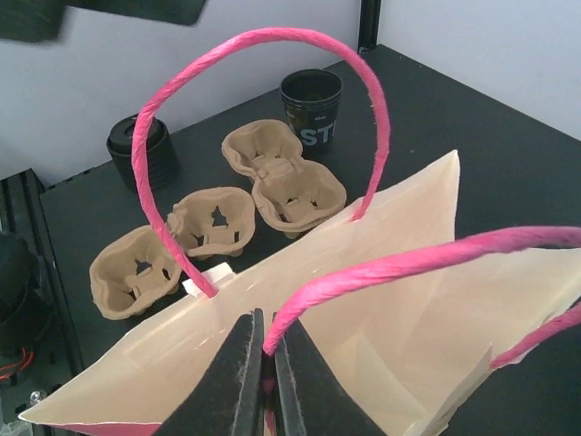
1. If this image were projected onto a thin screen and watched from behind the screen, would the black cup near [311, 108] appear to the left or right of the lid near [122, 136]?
Left
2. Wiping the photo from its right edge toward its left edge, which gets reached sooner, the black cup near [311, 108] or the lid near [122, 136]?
The black cup
